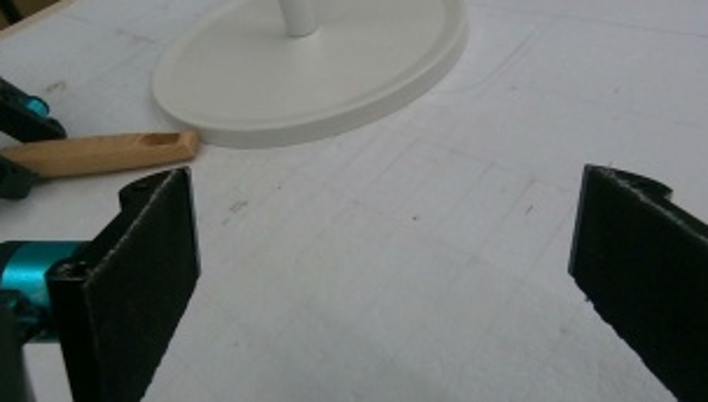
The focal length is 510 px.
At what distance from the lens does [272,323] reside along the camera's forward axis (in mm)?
186

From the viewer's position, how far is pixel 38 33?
46.4cm

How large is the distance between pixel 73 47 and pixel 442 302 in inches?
15.68

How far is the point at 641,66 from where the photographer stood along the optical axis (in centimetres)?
25.3

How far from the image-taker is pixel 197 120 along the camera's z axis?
0.276m

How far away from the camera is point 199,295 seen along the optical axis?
202 mm

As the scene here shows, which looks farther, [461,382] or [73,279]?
[461,382]

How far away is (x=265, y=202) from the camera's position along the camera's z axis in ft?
0.767

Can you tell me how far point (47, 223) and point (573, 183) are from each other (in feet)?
0.822

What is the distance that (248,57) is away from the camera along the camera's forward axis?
0.320 metres

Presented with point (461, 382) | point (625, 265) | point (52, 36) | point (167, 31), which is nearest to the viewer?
point (625, 265)

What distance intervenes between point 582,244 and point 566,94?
0.172m

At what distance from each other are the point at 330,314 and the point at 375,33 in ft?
0.622

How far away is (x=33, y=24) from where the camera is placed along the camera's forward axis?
48.5 cm

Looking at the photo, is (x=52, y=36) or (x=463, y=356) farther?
(x=52, y=36)

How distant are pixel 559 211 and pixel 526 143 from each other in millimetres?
42

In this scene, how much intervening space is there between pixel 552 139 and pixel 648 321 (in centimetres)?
15.8

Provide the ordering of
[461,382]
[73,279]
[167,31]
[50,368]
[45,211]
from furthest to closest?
[167,31]
[45,211]
[50,368]
[461,382]
[73,279]

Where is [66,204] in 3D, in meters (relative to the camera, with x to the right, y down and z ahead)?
(-0.153, 0.002, 0.263)

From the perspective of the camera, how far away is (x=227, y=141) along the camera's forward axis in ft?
0.878

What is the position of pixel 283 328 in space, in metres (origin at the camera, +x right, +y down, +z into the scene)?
(-0.025, 0.046, 0.184)

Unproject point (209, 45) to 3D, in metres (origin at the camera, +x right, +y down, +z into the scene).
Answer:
(-0.101, -0.108, 0.344)

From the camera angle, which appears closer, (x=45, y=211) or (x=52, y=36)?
(x=45, y=211)
